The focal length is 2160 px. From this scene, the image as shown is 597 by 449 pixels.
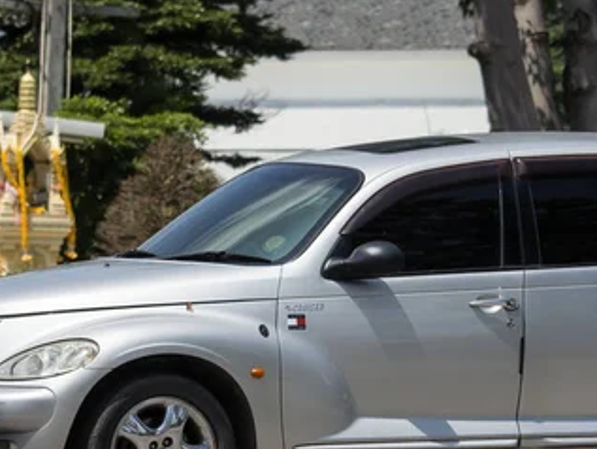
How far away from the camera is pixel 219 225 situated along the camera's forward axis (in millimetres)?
10285

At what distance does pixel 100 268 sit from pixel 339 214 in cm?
111

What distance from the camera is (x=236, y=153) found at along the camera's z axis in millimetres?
51031

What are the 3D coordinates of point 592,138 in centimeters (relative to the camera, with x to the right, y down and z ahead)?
(145, -42, 1059)

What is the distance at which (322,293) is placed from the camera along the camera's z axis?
9648 millimetres

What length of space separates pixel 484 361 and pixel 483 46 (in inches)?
720

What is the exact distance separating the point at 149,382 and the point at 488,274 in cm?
167

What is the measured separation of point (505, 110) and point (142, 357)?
1866cm

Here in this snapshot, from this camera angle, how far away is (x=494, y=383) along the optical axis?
9.83 meters

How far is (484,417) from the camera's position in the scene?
982 centimetres

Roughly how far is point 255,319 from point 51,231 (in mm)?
22470

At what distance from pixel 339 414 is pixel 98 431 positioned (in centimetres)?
110

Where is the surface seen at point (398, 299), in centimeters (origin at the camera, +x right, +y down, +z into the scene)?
(45, 34, 973)

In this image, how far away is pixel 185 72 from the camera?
48014 millimetres

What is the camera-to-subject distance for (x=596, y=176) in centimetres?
1034

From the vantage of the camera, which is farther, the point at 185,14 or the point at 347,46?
the point at 347,46

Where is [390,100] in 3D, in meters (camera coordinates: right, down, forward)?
(3.11, -4.15, 72.73)

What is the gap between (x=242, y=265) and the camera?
9.75 metres

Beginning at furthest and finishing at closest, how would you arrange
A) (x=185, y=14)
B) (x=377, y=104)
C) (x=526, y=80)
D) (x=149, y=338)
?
(x=377, y=104) → (x=185, y=14) → (x=526, y=80) → (x=149, y=338)

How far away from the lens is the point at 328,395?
31.5ft

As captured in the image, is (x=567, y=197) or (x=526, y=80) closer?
(x=567, y=197)

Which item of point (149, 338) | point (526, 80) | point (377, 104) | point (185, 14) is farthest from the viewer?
point (377, 104)
